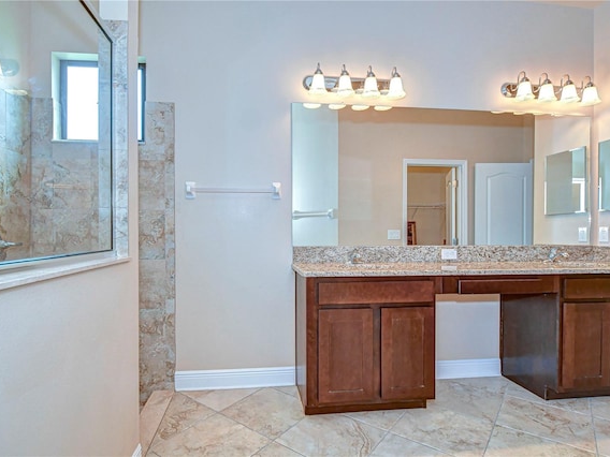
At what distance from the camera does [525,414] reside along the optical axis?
83.1 inches

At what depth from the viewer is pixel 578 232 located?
9.14ft

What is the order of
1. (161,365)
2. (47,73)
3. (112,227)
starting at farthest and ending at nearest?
(161,365) > (47,73) > (112,227)

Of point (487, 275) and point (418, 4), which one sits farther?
point (418, 4)

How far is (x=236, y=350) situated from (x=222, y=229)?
84cm

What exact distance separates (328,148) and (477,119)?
1.14 metres

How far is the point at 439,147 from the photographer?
104 inches

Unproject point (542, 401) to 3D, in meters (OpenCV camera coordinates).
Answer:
(1.48, 1.08, 2.27)

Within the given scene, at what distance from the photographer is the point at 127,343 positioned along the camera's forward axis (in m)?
1.51

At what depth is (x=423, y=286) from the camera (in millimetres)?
2110

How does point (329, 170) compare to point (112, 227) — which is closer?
point (112, 227)

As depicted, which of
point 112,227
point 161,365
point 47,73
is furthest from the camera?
point 161,365

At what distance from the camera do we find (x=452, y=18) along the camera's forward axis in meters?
2.65

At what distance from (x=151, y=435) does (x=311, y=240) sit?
146cm

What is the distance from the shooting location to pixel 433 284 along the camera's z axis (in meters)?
2.12

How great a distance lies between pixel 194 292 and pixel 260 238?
1.87 ft

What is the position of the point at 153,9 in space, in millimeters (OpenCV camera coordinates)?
(-998, -1442, 2376)

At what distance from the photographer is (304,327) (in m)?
2.13

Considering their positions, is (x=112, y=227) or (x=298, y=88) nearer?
(x=112, y=227)

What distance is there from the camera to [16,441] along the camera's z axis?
0.81m

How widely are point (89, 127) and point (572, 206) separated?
3.24 m

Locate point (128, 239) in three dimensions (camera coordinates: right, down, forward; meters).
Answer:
(-0.75, 0.05, 1.53)

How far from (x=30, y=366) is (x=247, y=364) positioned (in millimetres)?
1758
